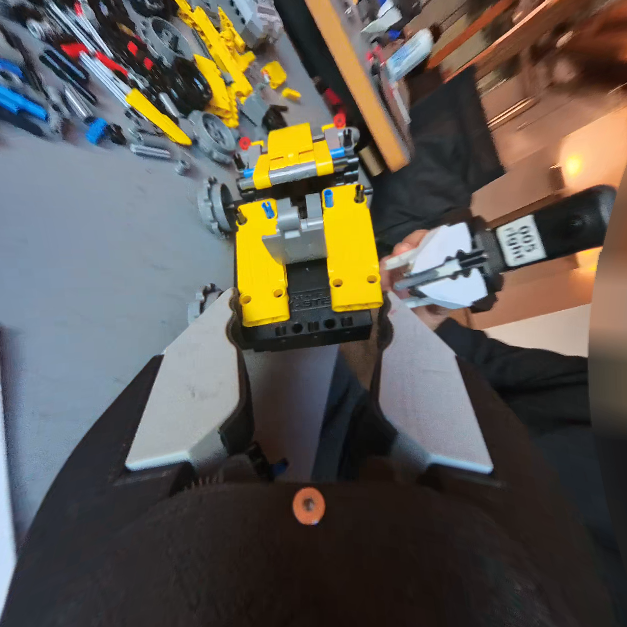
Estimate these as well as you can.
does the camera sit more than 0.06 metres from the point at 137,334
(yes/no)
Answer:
yes
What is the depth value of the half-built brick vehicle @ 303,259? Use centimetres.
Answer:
13.8 centimetres.
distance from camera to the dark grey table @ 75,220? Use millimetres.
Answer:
Estimated at 128 millimetres.
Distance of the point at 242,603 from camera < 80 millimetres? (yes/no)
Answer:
yes
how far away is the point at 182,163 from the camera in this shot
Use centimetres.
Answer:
Roughly 18.3 centimetres.
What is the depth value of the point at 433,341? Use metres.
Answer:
Depth: 0.096 metres.
